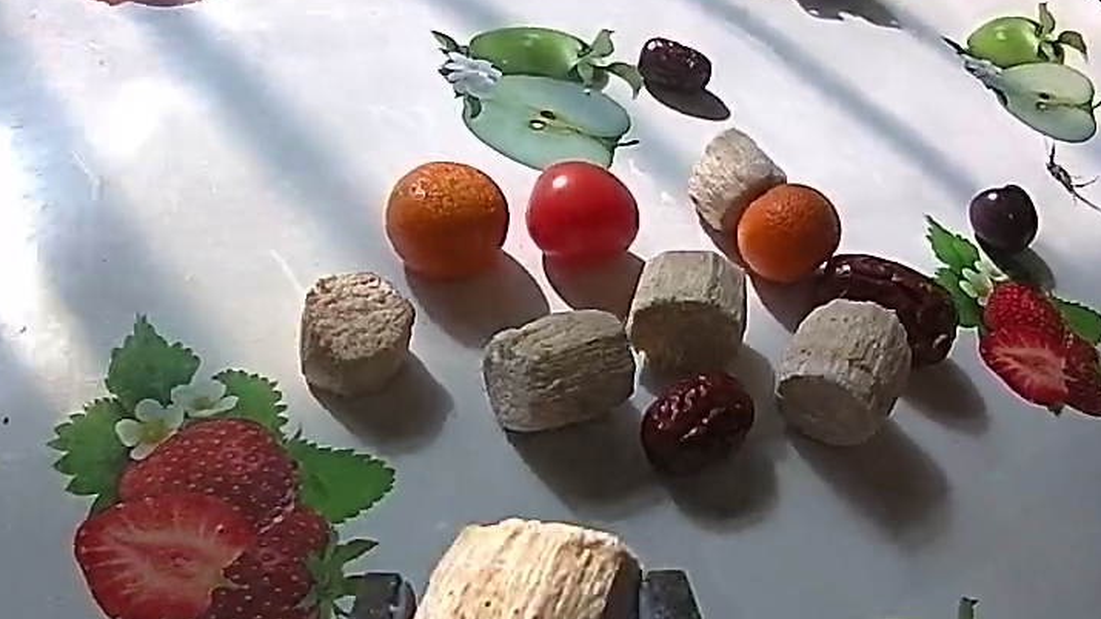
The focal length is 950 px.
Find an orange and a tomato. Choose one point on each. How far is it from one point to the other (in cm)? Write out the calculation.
Orange: pixel (447, 220), depth ≈ 24.5 cm
Tomato: pixel (584, 220), depth ≈ 25.9 cm
Difference in the image plane ≈ 3.7 cm
Depth difference = 25.9 - 24.5 = 1.4 cm
Straight-line distance = √(difference in the image plane² + depth difference²) = √(3.7² + 1.4²) = 4.0 cm
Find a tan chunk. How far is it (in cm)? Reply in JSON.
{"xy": [524, 616], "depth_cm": 11.2}
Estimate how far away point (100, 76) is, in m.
0.295
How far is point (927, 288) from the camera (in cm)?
25.7
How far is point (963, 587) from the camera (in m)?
0.225
